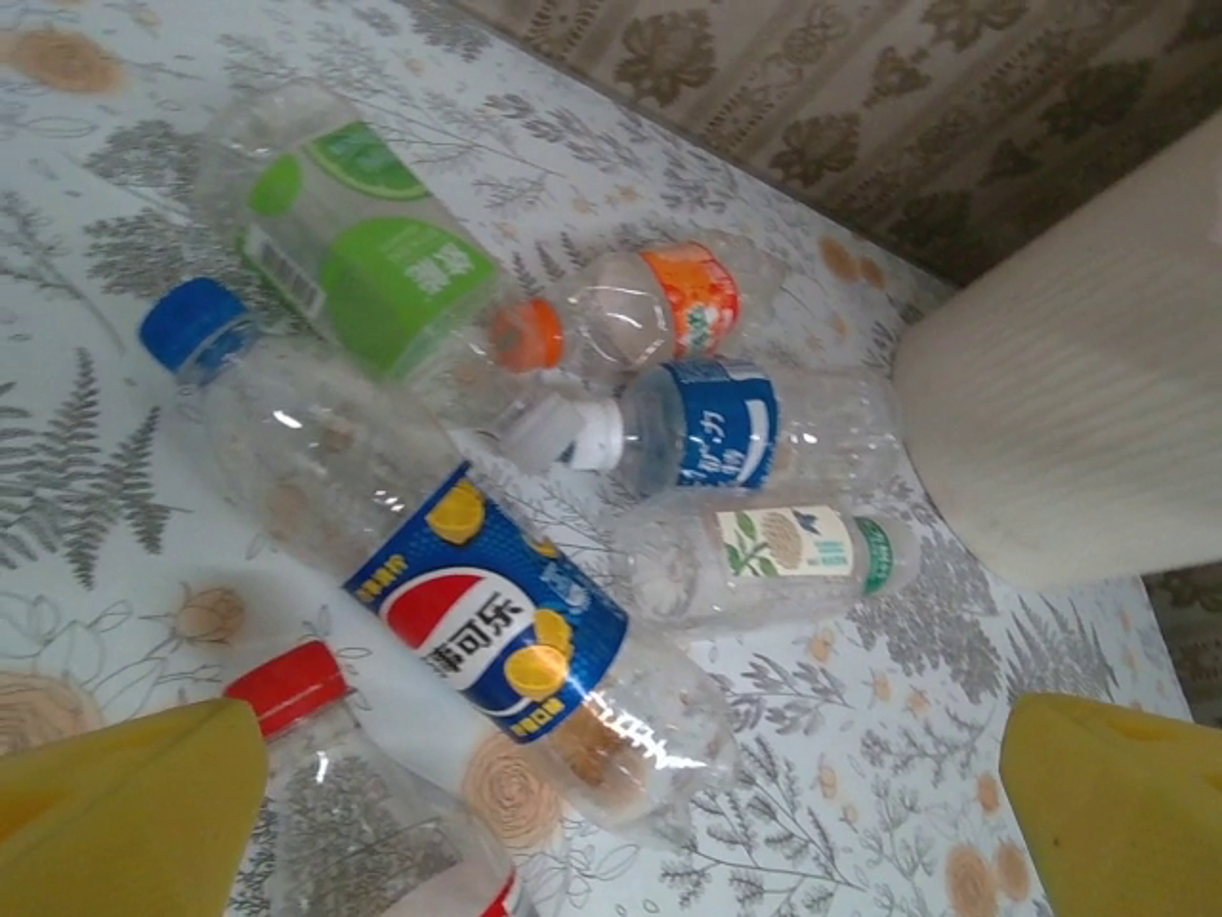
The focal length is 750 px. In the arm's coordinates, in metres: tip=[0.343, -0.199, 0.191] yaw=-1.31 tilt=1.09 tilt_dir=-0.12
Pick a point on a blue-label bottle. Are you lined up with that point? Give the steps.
Blue-label bottle: pixel (487, 621)
Spot straight below the gripper: (312, 813)
Error right in the image ≈ 0.033 m
Error up in the image ≈ 0.051 m
Image right, in the arm's axes = (cos(yaw), sin(yaw)) = (cos(-1.31), sin(-1.31)) = (0.258, -0.966)
Image up, in the arm's axes = (-sin(yaw), cos(yaw)) = (0.966, 0.258)
Move = error right × image right + error up × image up = 0.033 × (0.258, -0.966) + 0.051 × (0.966, 0.258) = (0.058, -0.019) m
Target = tip + move = (0.343, -0.199) + (0.058, -0.019) = (0.401, -0.218) m
Length of the move = √(0.058² + (-0.019)²) = 0.061 m
Lined up (within 0.02 m)? 0.061 ≥ 0.02, so no
